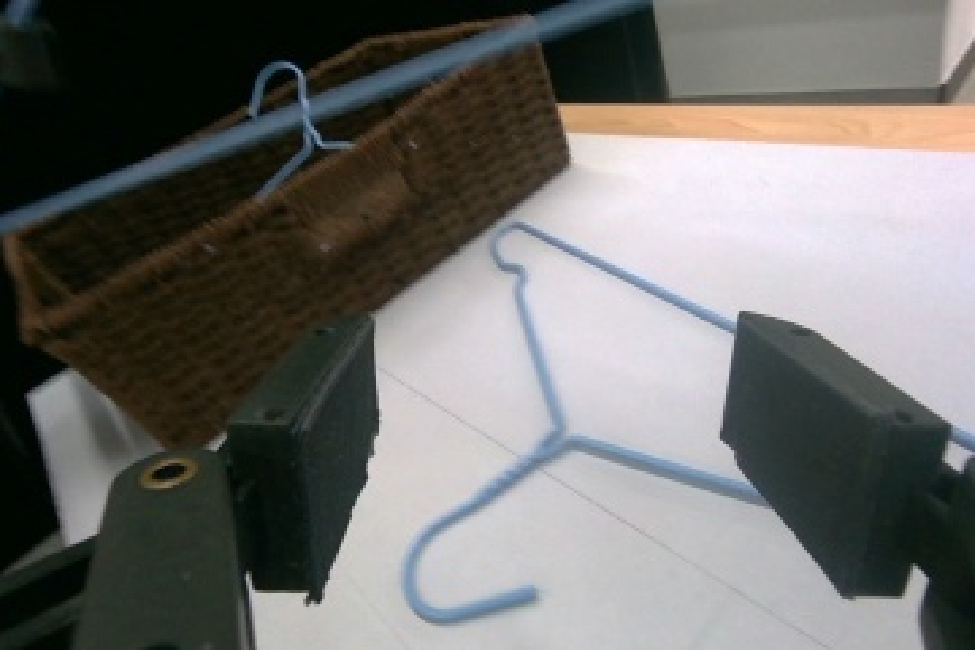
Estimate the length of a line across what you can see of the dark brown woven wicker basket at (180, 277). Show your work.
True size ≈ 35.8 cm
Opposite edges: (56, 357), (554, 175)
Size in the image = √((554 − 56)² + (357 − 175)²) = 530 px
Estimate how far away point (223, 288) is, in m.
0.350
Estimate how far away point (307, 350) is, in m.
0.089
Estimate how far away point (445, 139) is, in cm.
41.4
